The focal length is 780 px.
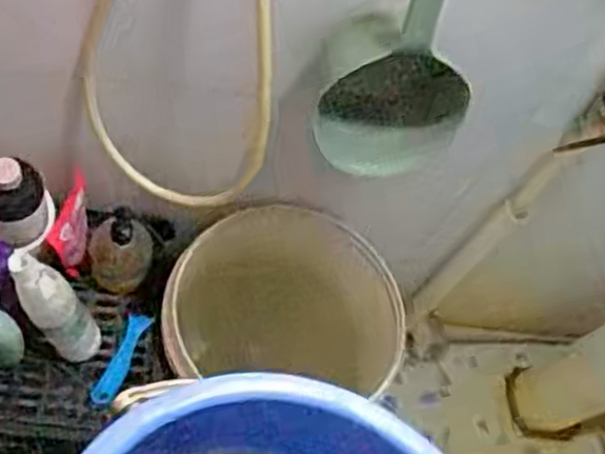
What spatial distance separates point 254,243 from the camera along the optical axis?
3.706 feet

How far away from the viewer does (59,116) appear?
0.896 metres

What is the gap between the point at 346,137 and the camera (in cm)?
82.3

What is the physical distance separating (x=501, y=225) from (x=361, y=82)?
1.659 feet

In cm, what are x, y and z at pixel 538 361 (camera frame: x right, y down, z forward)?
(39.2, 23.6, 148.5)

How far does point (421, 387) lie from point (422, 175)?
1.773ft

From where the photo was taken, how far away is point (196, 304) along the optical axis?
1157 mm

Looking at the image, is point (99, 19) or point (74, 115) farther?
point (74, 115)

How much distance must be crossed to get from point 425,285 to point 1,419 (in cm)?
68.3

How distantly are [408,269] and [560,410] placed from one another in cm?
38.8

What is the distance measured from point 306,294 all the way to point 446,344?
1.356ft

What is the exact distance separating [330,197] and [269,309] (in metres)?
0.198

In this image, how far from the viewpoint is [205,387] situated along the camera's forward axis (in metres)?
0.561

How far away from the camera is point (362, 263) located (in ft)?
3.837

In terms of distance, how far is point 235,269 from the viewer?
1.149 metres

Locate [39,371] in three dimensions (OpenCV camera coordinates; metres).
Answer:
(-0.359, 0.199, 1.024)

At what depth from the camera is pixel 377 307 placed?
3.933 ft

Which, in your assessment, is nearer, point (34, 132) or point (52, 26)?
point (52, 26)

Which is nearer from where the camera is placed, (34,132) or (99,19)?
(99,19)

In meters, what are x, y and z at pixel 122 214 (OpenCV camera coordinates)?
(-0.233, -0.017, 0.996)

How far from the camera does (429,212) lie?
1162mm
